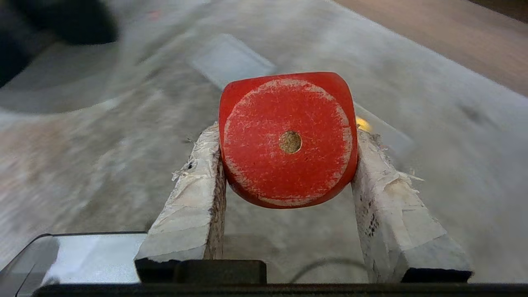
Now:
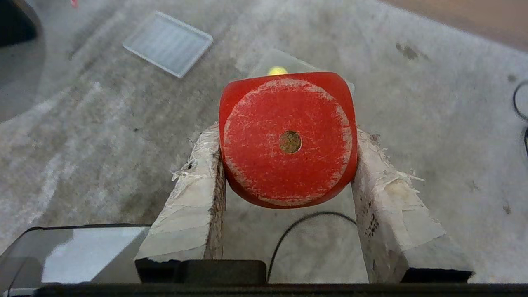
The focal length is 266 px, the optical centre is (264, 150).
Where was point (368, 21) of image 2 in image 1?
[432, 76]
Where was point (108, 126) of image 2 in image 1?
[161, 133]
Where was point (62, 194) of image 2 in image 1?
[107, 189]
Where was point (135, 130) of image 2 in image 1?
[185, 142]
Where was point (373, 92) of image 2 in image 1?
[428, 149]
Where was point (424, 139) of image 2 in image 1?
[479, 209]
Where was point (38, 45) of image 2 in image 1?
[116, 48]
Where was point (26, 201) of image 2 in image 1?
[73, 190]
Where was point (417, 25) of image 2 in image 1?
[485, 88]
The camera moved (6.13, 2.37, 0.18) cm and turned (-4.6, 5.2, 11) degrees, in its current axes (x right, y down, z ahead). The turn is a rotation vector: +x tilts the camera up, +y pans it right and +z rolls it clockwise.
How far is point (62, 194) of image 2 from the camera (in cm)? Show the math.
In image 1: (107, 189)
Lens distortion: small
Without the rotation = (107, 189) rotated by (4.6, -5.2, -11) degrees = (84, 202)
Parallax in x = 84 − 62 = 22 px
Pixels from centre = 84 − 264 = -180 px
Depth = (focal length × move right − pixels from centre × move ahead) / parallax = (266 × 6.13 − (-180) × 0.18) / 22 = (1630.58 − (-32.4)) / 22 = 1662.98 / 22 = 75.6 cm
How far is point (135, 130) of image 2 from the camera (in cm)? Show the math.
In image 1: (185, 142)
Lens distortion: small
Without the rotation = (185, 142) rotated by (4.6, -5.2, -11) degrees = (156, 138)
Parallax in x = 156 − 135 = 21 px
Pixels from centre = 156 − 264 = -108 px
Depth = (focal length × move right − pixels from centre × move ahead) / parallax = (266 × 6.13 − (-108) × 0.18) / 21 = (1630.58 − (-19.44)) / 21 = 1650.02 / 21 = 78.6 cm
